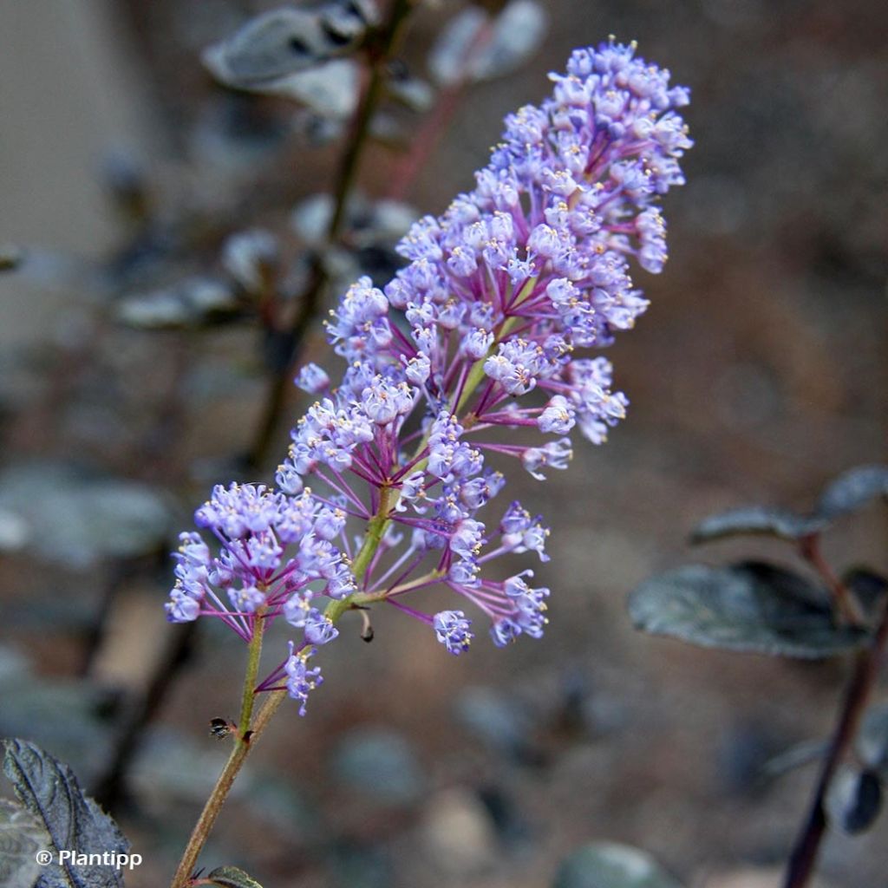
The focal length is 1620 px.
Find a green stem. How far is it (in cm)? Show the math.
Position in the image: (251, 679)
Edges: (242, 741), (260, 615)
Apparent size = √((260 − 242)² + (741 − 615)²) = 127 px
Actual size ≈ 1.6 cm
Depth = focal length × actual size ÷ apparent size = 1620 × 1.6 ÷ 127 = 20.4 cm
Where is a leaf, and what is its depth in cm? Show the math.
Position in the image: (742, 611)
Edges: (630, 595), (865, 632)
Apparent size = √((865 − 630)² + (632 − 595)²) = 238 px
Actual size ≈ 3.8 cm
Depth = focal length × actual size ÷ apparent size = 1620 × 3.8 ÷ 238 = 25.9 cm
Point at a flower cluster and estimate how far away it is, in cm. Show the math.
Position in the image: (460, 381)
Edges: (264, 686), (663, 73)
Apparent size = √((663 − 264)² + (686 − 73)²) = 731 px
Actual size ≈ 9.7 cm
Depth = focal length × actual size ÷ apparent size = 1620 × 9.7 ÷ 731 = 21.5 cm
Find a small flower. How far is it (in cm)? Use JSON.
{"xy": [301, 675], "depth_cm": 20.1}
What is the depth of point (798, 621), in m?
0.266
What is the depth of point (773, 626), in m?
0.262
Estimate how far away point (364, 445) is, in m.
0.209
